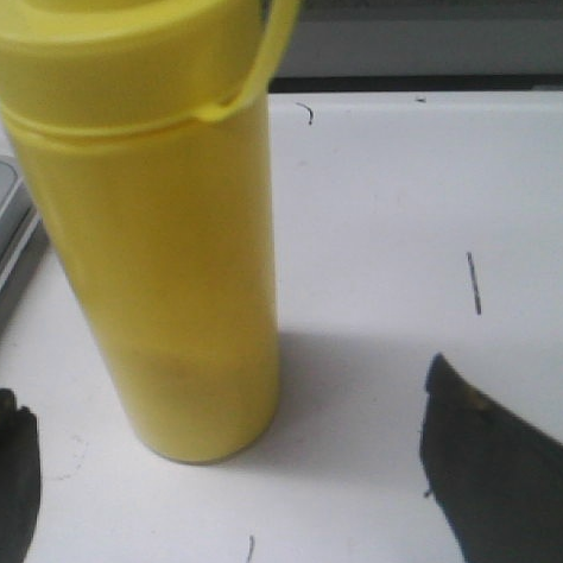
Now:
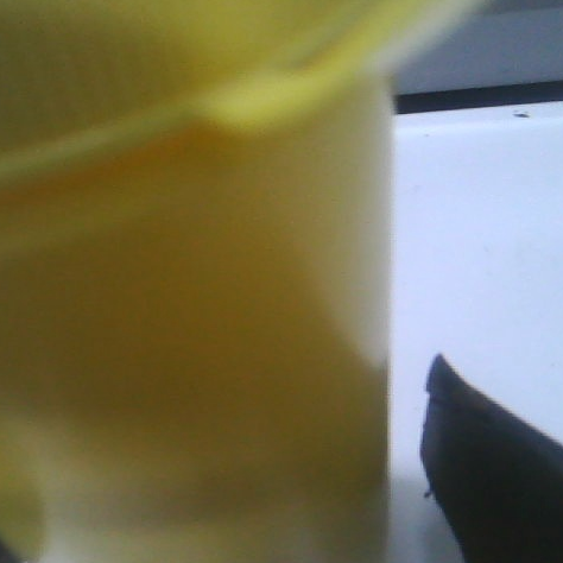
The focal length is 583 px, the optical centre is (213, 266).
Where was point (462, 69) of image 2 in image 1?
[376, 57]
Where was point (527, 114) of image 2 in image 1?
[425, 100]
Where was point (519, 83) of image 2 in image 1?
[418, 71]
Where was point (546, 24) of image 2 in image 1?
[437, 27]
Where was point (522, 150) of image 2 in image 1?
[412, 123]
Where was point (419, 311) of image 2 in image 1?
[320, 234]
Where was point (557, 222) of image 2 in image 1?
[425, 177]
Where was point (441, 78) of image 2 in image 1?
[360, 63]
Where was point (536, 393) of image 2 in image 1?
[386, 286]
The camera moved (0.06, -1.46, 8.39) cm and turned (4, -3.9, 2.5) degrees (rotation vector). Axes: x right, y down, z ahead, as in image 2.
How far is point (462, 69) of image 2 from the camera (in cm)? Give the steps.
Same point in image 1: (376, 57)
Lens distortion: small
With the camera's turn undone = (376, 57) rotated by (-4, 3.9, -2.5) degrees = (407, 90)
Shift in x = 407 - 462 = -55 px
Pixels from centre = 407 - 213 = 194 px
Depth = (focal length · move right - pixels from centre · move ahead) / shift = (583 · 0.06 - 194 · 8.39) / (-55) = (34.98 - 1627.66) / (-55) = -1592.68 / (-55) = 29.0 cm
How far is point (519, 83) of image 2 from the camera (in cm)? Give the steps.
Same point in image 1: (418, 71)
Lens distortion: small
With the camera's turn undone = (418, 71) rotated by (-4, 3.9, -2.5) degrees = (451, 101)
Shift in x = 451 - 519 = -68 px
Pixels from centre = 451 - 213 = 238 px
Depth = (focal length · move right - pixels from centre · move ahead) / shift = (583 · 0.06 - 238 · 8.39) / (-68) = (34.98 - 1996.82) / (-68) = -1961.84 / (-68) = 28.9 cm
